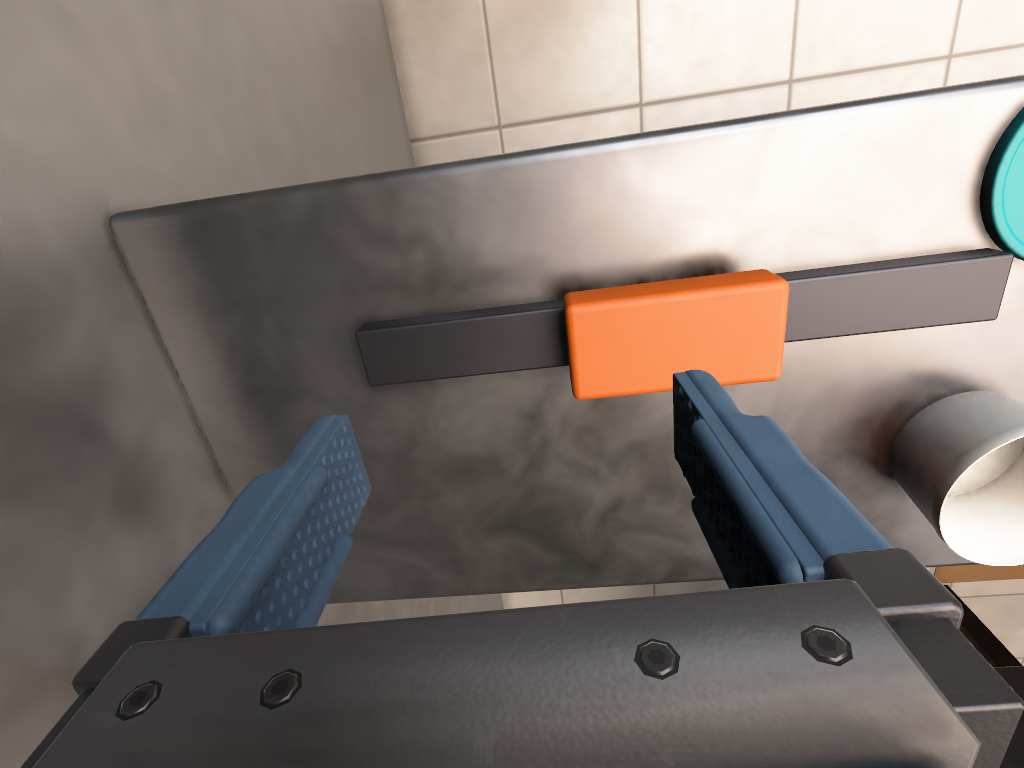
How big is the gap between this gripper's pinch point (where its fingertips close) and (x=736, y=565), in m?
0.070

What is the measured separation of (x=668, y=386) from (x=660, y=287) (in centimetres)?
5.7

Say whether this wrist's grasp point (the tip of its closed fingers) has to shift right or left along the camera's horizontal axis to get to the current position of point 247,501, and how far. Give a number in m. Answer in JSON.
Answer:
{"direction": "left", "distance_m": 0.060}

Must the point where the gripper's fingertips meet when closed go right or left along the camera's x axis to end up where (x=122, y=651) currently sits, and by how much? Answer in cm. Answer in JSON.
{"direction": "left", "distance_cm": 6.0}

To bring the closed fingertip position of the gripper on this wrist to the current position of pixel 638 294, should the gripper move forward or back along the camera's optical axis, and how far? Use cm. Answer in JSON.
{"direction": "forward", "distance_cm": 12.5}

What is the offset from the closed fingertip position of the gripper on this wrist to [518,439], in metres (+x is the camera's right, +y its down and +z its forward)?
(0.005, 0.026, 0.220)

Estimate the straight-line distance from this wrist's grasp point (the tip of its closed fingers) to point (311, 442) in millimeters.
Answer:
57

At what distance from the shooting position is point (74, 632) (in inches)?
10.94

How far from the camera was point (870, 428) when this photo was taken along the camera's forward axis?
355 mm

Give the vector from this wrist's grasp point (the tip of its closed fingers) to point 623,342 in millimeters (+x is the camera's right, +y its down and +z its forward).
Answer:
(62, -38, 130)

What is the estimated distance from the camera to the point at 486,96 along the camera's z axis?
42.03 inches

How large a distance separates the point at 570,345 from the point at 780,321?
4.48 inches

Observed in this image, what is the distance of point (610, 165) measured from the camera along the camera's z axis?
0.957 feet

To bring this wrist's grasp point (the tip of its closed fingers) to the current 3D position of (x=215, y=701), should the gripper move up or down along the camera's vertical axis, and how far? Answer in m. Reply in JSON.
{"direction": "down", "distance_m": 0.022}

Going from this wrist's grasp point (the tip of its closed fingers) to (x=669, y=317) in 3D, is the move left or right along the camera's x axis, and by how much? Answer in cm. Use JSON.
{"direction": "right", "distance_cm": 8.6}

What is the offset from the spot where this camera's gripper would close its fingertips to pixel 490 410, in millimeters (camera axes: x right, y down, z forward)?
(-16, 4, 211)

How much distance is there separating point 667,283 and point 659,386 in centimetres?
5.9

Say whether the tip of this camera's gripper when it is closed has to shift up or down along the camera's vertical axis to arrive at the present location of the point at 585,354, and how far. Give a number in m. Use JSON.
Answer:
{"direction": "up", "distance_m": 0.032}

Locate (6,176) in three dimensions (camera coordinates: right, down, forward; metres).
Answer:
(-0.267, -0.110, 0.267)

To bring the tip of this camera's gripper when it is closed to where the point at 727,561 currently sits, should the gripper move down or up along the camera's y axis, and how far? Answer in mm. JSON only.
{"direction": "down", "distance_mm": 23}
